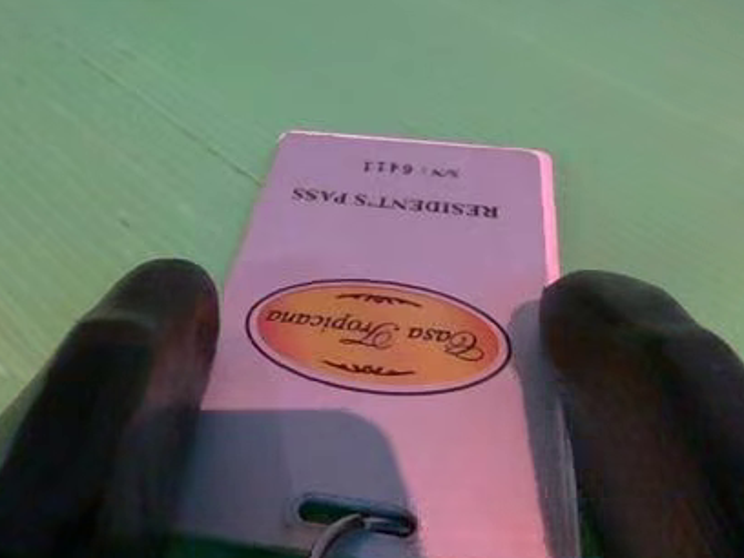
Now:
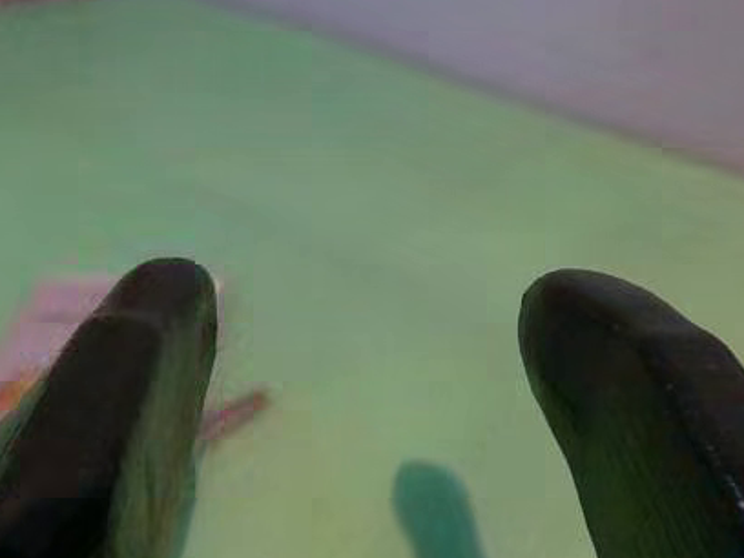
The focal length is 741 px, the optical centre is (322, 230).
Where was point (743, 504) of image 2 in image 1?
on the gripper
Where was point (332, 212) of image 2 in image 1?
[627, 28]
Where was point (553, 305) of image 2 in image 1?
on the gripper
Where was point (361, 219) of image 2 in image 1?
[672, 40]
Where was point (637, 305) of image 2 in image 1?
on the gripper
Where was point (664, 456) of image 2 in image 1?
on the gripper
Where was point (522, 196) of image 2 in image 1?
out of view
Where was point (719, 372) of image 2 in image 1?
on the gripper
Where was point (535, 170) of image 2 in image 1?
out of view
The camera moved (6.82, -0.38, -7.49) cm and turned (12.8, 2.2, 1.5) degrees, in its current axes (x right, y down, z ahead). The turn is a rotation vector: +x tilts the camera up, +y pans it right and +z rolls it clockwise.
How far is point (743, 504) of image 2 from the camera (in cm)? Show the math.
Match in image 1: it moves with the camera, so can't triangulate
Depth by eye ≈ 5.8 cm
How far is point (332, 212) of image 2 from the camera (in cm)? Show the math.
Match in image 1: (627, 28)
Lens distortion: small
With the camera's turn undone = (627, 28) rotated by (-12.8, -2.2, -1.5) degrees = (581, 193)
Shift in x = 581 − 332 = 249 px
Pixels from centre = 581 − 322 = 259 px
Depth = (focal length × move right − pixels from centre × move ahead) / shift = (741 × 6.82 − 259 × (-7.49)) / 249 = (5053.62 − (-1939.91)) / 249 = 6993.53 / 249 = 28.1 cm
